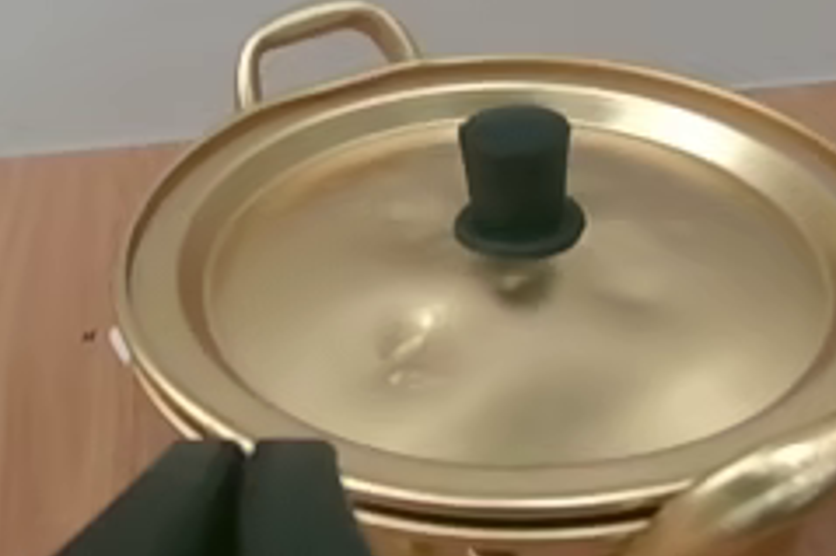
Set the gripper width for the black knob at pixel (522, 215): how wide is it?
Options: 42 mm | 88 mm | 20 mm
20 mm
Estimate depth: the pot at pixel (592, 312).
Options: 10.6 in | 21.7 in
10.6 in
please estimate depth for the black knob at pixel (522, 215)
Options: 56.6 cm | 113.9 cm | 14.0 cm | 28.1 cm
28.1 cm
